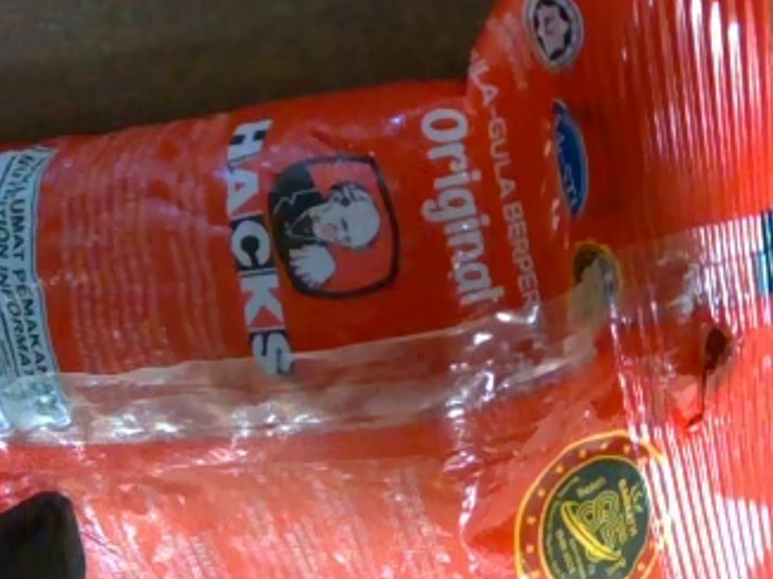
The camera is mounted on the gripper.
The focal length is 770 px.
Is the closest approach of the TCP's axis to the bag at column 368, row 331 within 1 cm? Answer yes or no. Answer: No
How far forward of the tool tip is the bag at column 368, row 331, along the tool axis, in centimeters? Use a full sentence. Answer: The fingertips would come level with the bag at column 368, row 331 after a forward move of 1.3 cm.
